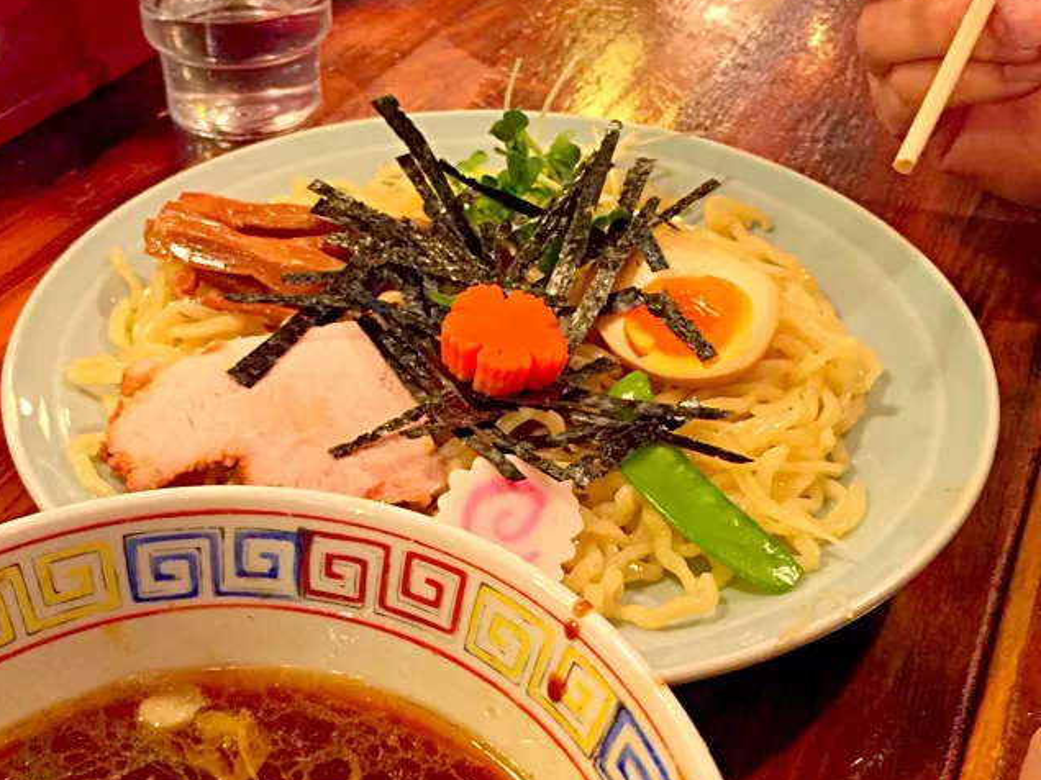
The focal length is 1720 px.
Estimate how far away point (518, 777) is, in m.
0.321
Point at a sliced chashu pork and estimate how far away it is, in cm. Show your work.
Location: (274, 420)
Edge pixels: (113, 417), (428, 439)
Span in the image = √((428 - 113)² + (439 - 417)²) = 316 px
Physical span ≈ 7.7 cm
Distance = focal length · physical span / span in the image = 1720 · 7.7 / 316 = 41.9 cm
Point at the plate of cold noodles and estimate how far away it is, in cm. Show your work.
Location: (535, 361)
Edge pixels: (35, 295), (994, 435)
Span in the image = √((994 - 35)² + (435 - 295)²) = 969 px
Physical span ≈ 25.0 cm
Distance = focal length · physical span / span in the image = 1720 · 25.0 / 969 = 44.4 cm
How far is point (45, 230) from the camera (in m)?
0.521
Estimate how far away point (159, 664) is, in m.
0.334
